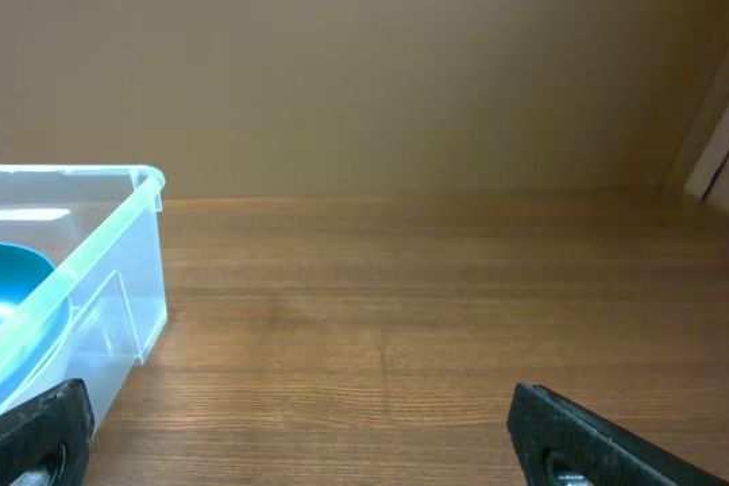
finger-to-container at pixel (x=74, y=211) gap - 0.357m
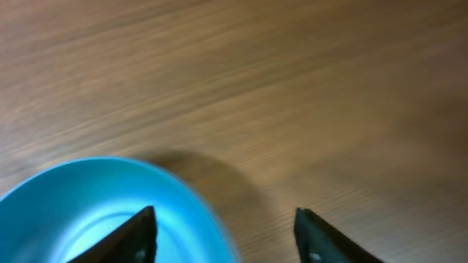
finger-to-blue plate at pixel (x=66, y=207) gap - 0.172m
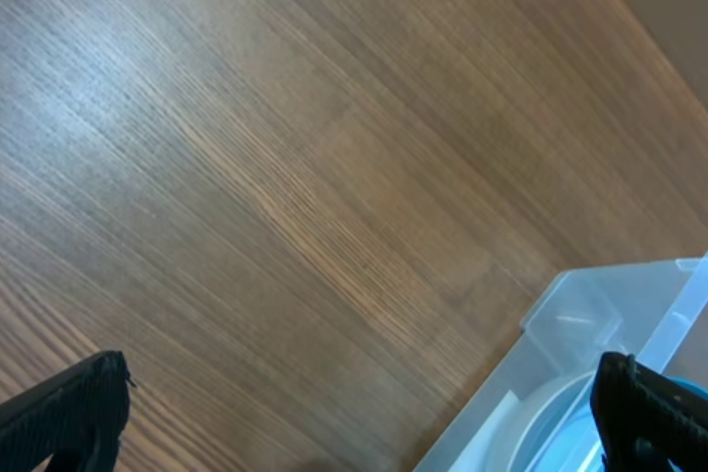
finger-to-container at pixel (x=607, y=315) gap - 0.279m
